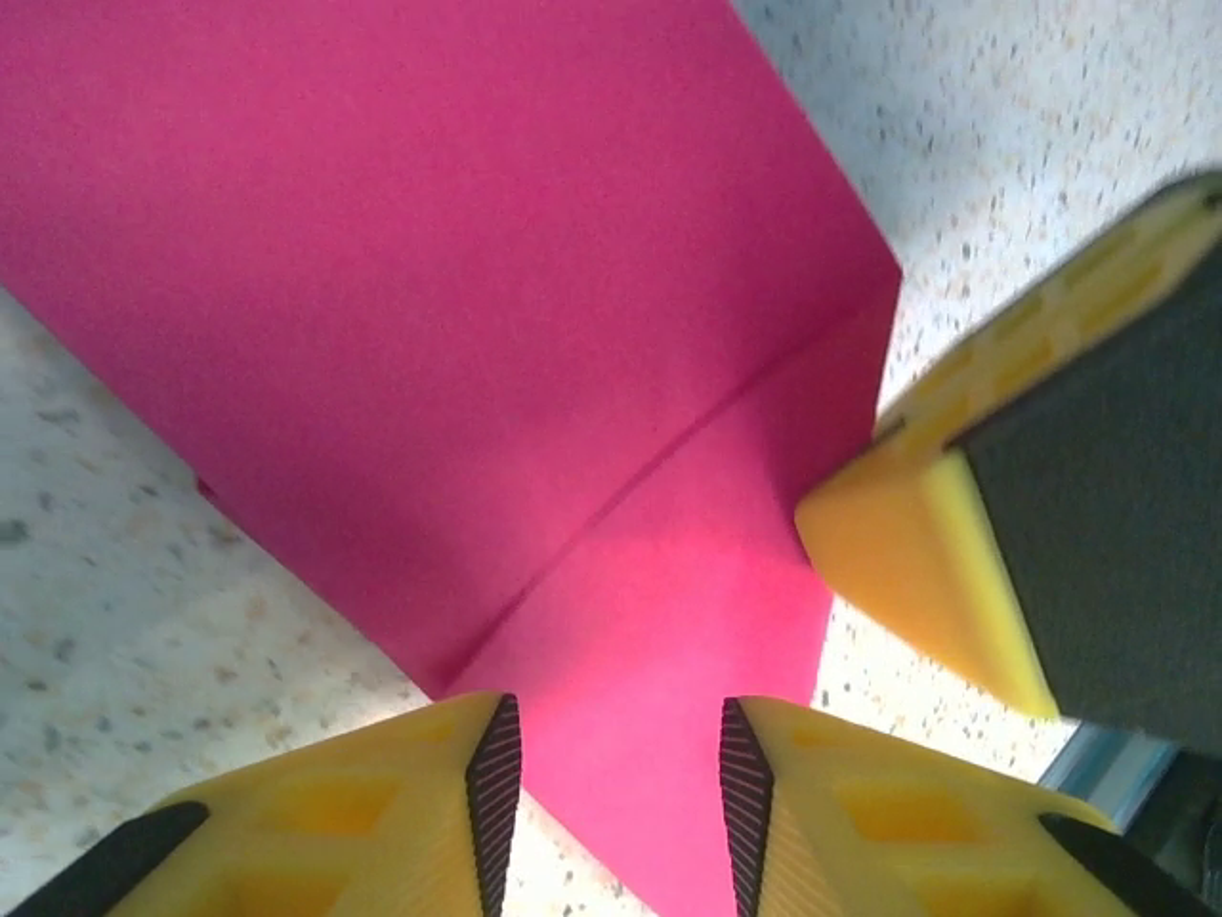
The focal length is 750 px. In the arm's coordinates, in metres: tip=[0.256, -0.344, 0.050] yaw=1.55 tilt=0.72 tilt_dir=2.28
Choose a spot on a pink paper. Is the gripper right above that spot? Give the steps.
Pink paper: at (499, 297)
Spot straight below the gripper: (517, 669)
Offset right in the image ≈ -0.003 m
Offset up in the image ≈ 0.059 m
Image right, in the arm's axes = (cos(yaw), sin(yaw)) = (cos(1.55), sin(1.55)) = (0.021, 1.000)
Image up, in the arm's axes = (-sin(yaw), cos(yaw)) = (-1.000, 0.021)
Move = offset right * image right + offset up * image up = -0.003 * (0.021, 1.000) + 0.059 * (-1.000, 0.021) = (-0.059, -0.002) m
Target = tip + move = (0.256, -0.344) + (-0.059, -0.002) = (0.197, -0.346) m
Length of the move = sqrt((-0.059)^2 + (-0.002)^2) = 0.059 m
Lined up (within 0.02 m)? 0.059 >= 0.02, so no
